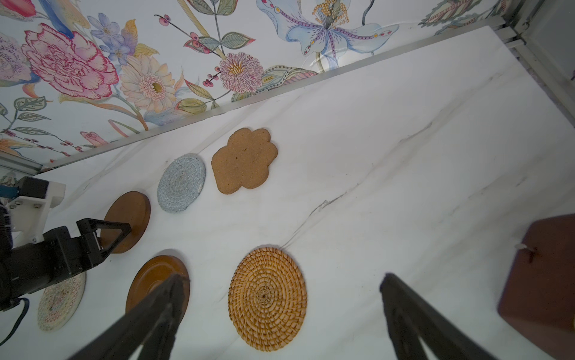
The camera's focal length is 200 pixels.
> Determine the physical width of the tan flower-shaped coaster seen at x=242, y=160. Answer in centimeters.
I'd put it at 12.3 centimeters.
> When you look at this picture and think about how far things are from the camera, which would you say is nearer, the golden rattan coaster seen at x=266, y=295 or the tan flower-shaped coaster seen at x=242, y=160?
It's the golden rattan coaster.
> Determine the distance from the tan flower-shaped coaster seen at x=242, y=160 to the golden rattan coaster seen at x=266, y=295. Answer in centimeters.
Just about 19.6 centimeters.
